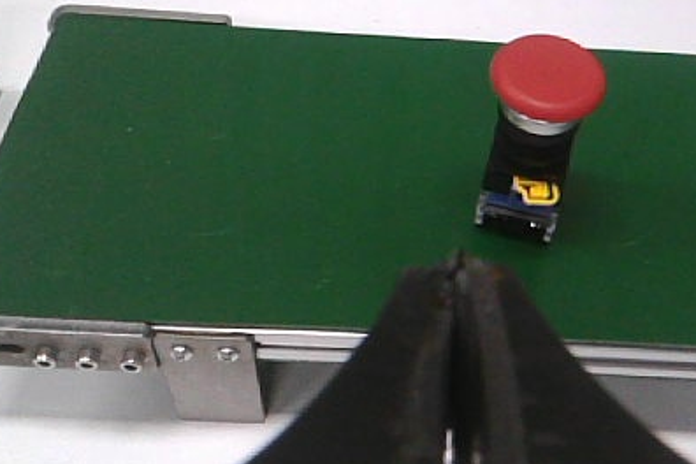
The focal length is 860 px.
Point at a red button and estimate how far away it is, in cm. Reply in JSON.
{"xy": [547, 78], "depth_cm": 28.4}
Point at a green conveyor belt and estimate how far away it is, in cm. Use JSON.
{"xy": [195, 174], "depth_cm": 33.3}
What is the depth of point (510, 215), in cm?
31.3
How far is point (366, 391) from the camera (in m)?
0.083
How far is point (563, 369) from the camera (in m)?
0.087
